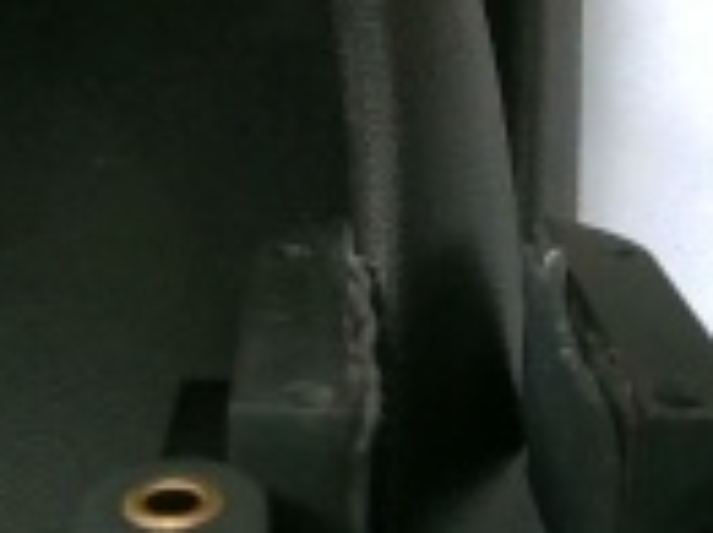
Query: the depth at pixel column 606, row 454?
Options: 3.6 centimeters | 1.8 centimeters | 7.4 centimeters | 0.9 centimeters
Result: 7.4 centimeters
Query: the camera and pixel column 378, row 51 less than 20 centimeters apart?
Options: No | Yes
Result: Yes
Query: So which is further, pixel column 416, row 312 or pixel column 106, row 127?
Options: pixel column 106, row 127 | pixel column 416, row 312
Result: pixel column 106, row 127
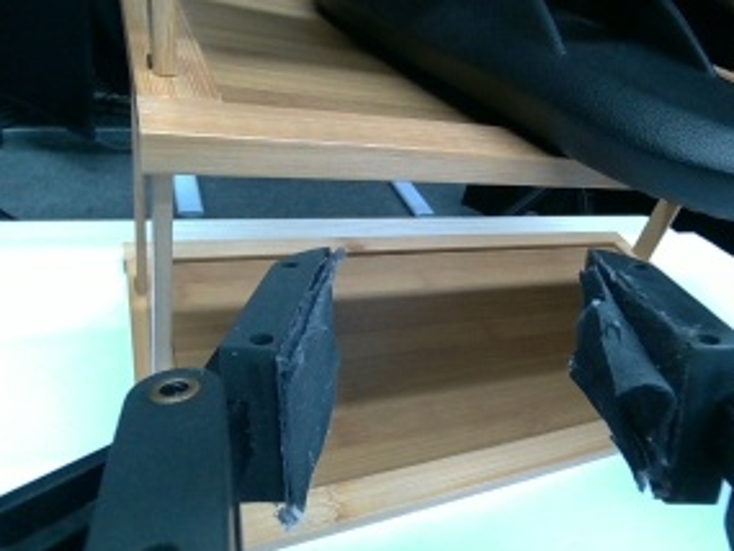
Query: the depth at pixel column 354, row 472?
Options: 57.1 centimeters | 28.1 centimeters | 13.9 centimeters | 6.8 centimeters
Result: 28.1 centimeters
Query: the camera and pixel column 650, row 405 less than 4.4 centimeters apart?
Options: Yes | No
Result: No
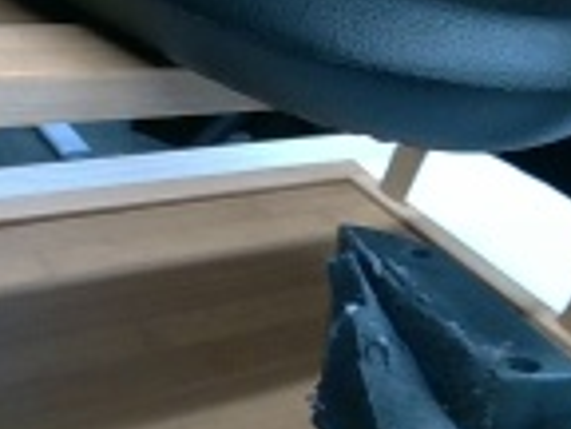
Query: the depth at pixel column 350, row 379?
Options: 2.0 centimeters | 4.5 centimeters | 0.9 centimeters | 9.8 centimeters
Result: 9.8 centimeters
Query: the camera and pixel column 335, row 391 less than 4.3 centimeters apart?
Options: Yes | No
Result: No
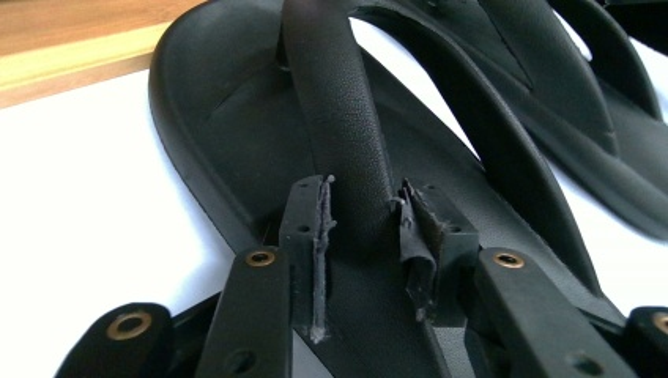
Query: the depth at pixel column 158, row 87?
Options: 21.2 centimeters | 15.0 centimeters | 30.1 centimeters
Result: 15.0 centimeters
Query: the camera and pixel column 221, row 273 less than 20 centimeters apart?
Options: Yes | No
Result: Yes
